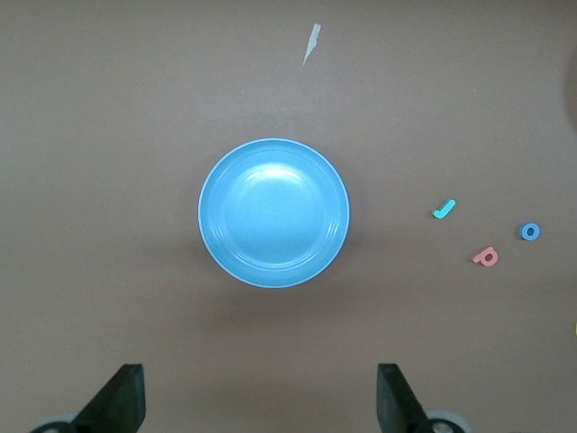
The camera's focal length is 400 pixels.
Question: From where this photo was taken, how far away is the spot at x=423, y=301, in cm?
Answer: The spot at x=423, y=301 sits about 56.3 cm away.

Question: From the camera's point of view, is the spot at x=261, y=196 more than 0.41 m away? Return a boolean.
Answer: true

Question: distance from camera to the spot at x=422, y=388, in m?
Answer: Depth: 0.579 m.

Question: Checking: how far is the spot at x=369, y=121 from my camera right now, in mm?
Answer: Close to 531 mm.

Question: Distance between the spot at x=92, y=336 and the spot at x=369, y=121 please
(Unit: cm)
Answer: Straight line: 49.4 cm.

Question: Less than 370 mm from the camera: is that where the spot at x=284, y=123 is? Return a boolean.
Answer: false

